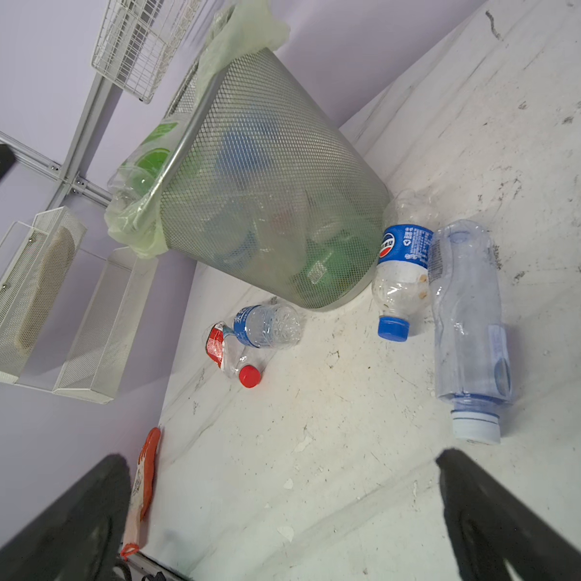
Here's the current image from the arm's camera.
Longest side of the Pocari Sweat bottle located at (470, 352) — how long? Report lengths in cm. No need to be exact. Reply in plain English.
Looks like 18 centimeters.
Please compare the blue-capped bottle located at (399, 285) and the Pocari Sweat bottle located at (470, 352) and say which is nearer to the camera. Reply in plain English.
The Pocari Sweat bottle is closer to the camera.
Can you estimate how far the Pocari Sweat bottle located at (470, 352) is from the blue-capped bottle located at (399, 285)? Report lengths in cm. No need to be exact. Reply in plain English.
10 centimeters or so.
